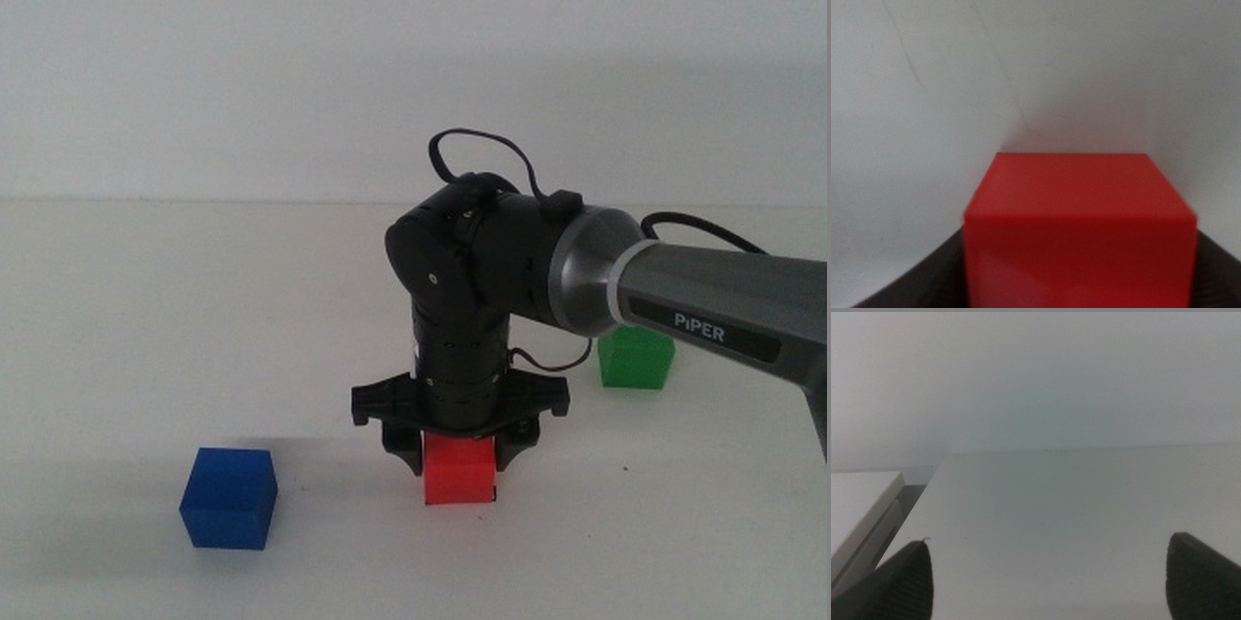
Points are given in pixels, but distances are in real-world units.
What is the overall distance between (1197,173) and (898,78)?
103 mm

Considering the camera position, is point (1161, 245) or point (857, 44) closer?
point (1161, 245)

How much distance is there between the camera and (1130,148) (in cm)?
12.9

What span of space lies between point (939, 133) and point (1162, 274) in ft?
0.263

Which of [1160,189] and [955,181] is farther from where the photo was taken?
[955,181]

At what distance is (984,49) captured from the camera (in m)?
0.119

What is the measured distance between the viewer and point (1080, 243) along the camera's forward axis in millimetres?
87

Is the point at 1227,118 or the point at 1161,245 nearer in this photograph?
the point at 1161,245

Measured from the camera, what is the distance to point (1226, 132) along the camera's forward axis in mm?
126

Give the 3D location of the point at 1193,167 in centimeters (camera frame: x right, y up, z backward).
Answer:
(5.4, -0.5, -13.0)

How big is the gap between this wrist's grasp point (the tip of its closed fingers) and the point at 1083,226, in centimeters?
3.5

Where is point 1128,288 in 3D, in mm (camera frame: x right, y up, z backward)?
(22, -31, -90)

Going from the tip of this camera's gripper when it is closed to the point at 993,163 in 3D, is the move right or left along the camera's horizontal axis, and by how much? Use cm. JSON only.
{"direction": "left", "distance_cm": 2.6}

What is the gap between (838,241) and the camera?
14.2 centimetres

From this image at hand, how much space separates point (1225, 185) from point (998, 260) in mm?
86

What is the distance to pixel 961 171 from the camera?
13.2cm

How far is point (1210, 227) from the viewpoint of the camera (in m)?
0.137

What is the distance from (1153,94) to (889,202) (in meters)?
0.096

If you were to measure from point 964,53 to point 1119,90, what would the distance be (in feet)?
0.163

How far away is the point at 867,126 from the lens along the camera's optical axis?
0.420 ft

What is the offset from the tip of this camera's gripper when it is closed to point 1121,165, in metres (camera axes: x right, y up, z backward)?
(0.014, 0.028, -0.001)

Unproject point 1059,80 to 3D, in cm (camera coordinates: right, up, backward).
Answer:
(0.7, 2.3, -12.2)

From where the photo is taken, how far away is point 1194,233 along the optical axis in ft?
0.295

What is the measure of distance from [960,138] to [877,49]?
0.036m

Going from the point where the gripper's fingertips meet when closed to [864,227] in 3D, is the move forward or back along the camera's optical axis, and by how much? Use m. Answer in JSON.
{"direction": "forward", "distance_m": 0.022}
